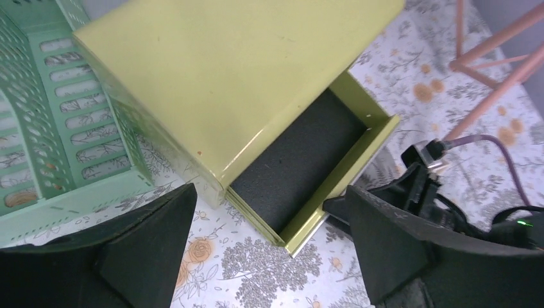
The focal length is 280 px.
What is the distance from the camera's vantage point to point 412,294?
79 millimetres

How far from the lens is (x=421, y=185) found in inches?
11.88

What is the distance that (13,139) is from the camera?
1.086ft

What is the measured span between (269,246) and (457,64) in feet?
1.456

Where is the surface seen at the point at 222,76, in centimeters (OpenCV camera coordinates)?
(-3.8, -6.0, 20.7)

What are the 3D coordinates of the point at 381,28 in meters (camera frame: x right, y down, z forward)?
(0.107, -0.127, 0.271)

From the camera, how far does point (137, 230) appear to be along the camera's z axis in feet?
0.287

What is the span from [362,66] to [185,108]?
38.2cm

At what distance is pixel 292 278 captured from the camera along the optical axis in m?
0.357

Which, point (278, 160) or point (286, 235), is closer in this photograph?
point (286, 235)

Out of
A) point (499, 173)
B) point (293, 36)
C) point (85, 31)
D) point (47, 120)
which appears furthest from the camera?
point (499, 173)

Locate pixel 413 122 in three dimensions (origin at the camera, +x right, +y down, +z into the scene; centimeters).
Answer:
(24.1, -6.0, 47.2)

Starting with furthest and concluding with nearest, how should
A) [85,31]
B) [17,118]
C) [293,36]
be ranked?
[17,118] > [293,36] > [85,31]

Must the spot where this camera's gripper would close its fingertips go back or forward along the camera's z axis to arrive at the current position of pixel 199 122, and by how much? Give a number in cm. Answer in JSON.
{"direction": "forward", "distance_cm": 4.5}

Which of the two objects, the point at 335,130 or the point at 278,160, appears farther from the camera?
the point at 335,130

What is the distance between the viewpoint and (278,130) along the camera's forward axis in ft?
0.716

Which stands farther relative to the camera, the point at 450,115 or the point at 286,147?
the point at 450,115

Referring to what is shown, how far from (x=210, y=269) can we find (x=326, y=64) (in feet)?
0.886

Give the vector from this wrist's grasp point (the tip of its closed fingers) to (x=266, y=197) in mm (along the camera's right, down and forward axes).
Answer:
(-7, 36, 220)

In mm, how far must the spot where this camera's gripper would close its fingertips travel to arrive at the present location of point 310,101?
112

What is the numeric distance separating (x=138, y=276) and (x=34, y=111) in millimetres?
318

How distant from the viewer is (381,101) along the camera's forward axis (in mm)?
469

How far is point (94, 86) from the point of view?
0.368 meters

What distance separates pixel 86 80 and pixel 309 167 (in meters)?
0.327

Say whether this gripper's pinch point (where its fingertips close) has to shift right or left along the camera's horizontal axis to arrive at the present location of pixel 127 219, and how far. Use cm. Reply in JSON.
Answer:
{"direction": "left", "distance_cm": 4.7}

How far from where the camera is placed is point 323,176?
39.6 cm

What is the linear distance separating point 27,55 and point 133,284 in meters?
0.407
